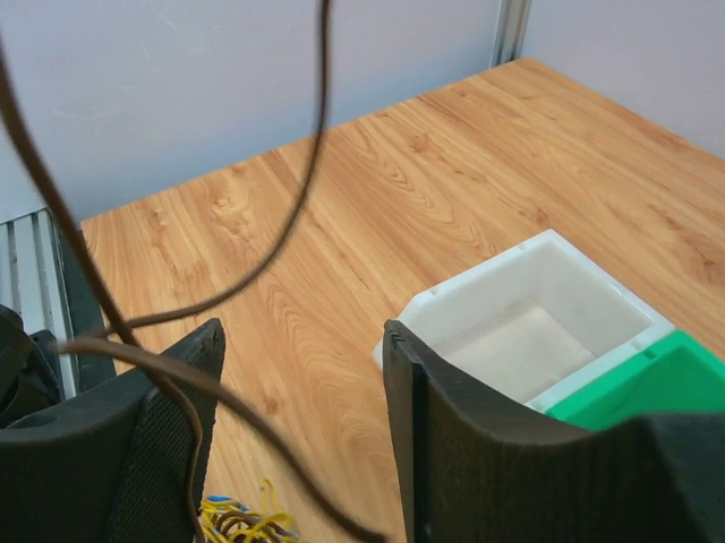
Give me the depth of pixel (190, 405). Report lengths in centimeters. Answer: 10.8
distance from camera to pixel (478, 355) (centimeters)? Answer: 43.6
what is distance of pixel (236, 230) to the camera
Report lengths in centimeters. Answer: 55.6
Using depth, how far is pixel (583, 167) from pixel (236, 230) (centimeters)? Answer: 42.1
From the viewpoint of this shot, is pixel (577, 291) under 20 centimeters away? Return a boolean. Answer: False
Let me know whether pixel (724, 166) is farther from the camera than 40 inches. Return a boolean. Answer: False
